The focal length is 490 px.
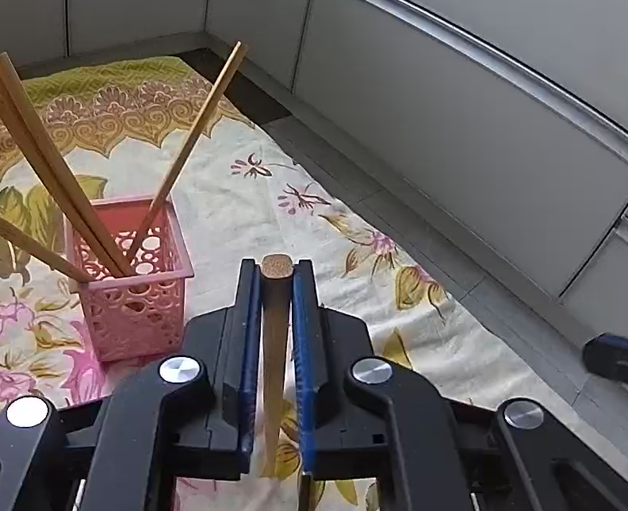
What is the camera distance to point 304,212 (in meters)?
0.504

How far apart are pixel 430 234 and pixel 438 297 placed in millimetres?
568

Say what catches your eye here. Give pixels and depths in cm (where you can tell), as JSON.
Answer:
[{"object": "wooden chopstick", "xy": [277, 336]}, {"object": "pink lattice basket", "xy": [134, 289], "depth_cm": 29.8}]

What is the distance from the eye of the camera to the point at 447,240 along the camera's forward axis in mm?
996

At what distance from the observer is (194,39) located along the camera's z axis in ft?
4.145

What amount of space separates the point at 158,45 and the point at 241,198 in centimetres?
92.4

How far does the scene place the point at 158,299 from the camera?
1.024 ft

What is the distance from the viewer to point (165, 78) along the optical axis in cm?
60.7

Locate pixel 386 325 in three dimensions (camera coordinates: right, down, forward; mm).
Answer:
(63, 62, 420)

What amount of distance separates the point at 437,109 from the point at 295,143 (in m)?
0.397

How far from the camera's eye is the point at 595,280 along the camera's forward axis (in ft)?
2.400

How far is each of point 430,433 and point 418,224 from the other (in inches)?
38.28

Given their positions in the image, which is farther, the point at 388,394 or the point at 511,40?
the point at 511,40

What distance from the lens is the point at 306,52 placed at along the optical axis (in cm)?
101.1

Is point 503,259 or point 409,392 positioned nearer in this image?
point 409,392

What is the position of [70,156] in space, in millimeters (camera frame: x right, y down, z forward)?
(-262, -98, 473)

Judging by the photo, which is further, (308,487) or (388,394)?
(308,487)

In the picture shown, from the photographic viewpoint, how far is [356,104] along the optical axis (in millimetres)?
974
